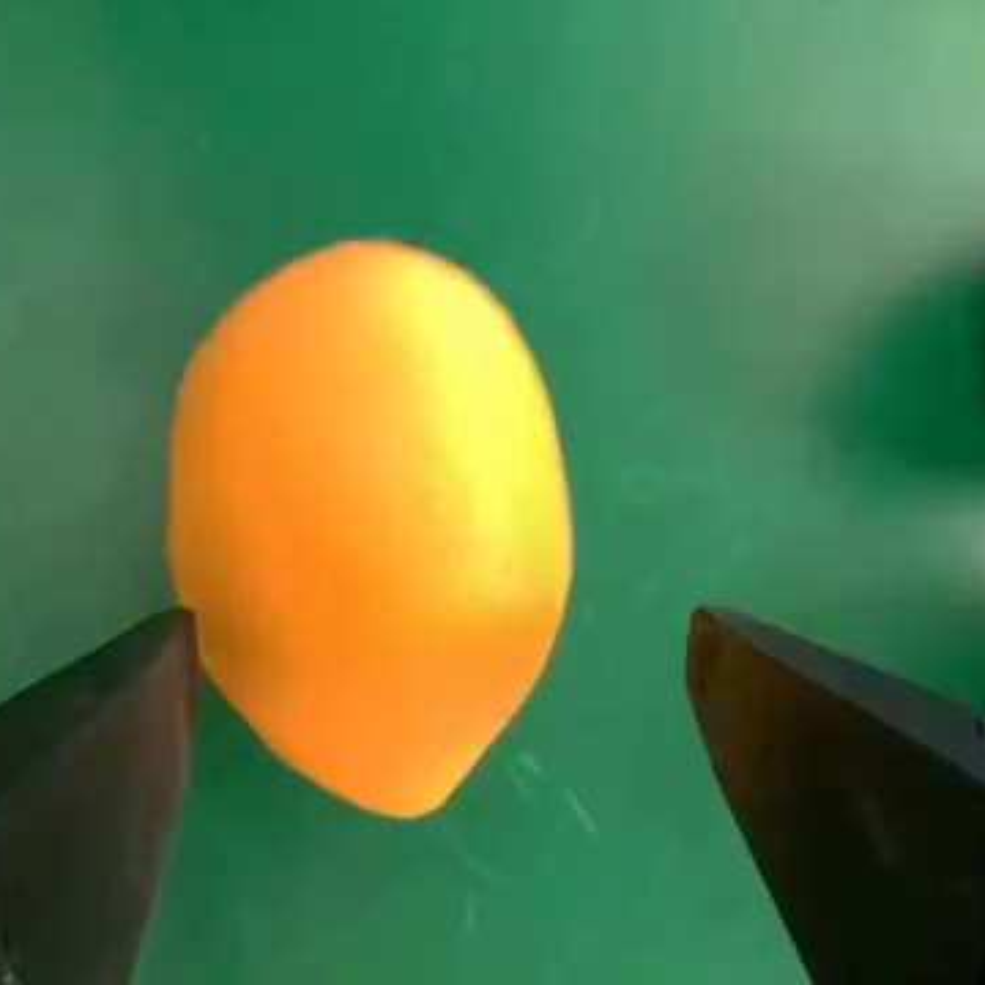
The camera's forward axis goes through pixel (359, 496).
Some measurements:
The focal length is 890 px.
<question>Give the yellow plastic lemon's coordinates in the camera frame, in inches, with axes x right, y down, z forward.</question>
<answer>[0.0, -0.1, 4.4]</answer>
